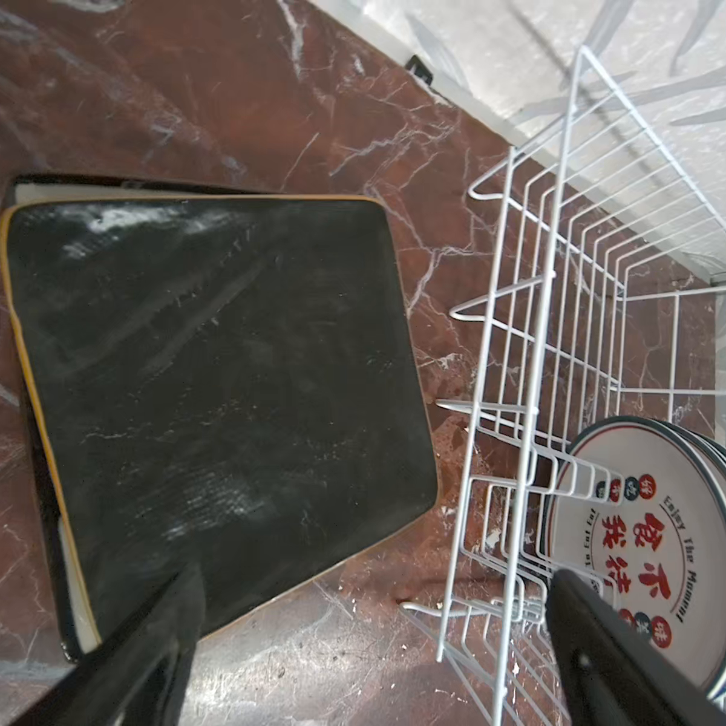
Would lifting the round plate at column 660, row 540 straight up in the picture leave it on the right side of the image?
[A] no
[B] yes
B

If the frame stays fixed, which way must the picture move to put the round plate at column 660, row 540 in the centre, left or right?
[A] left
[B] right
A

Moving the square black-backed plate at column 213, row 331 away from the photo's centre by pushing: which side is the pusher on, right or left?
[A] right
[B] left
A

